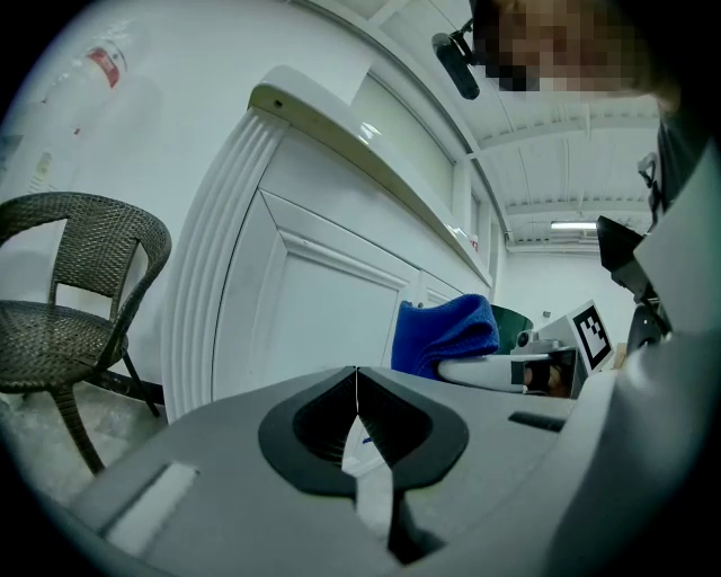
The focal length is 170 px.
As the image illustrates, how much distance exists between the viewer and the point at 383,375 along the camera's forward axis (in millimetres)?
89

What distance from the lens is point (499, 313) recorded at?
79.3cm

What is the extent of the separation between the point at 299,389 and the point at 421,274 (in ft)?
0.995

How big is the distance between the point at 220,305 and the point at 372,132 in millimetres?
266

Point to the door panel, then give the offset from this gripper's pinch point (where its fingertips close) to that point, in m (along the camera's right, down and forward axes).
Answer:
(303, 317), offset (-0.072, -0.017, 0.079)

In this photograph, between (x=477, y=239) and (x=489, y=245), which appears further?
(x=489, y=245)

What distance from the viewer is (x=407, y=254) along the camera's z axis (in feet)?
0.952

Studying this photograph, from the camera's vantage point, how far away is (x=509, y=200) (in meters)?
2.540

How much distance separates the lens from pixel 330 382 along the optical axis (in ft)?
0.270

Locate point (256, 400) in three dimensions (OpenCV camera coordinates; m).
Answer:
(-0.046, 0.052, 0.061)

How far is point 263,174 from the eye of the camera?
0.140 m

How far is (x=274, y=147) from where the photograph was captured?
0.463ft

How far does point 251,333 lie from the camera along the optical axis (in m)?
0.150

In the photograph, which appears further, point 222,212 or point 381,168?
point 381,168

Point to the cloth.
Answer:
(444, 333)

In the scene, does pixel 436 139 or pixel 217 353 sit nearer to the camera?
pixel 217 353

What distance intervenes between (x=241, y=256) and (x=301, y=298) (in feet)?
0.250

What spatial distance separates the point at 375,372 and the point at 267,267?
136 millimetres

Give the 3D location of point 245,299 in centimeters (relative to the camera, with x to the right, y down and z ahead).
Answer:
(-10.9, 1.3, 14.4)
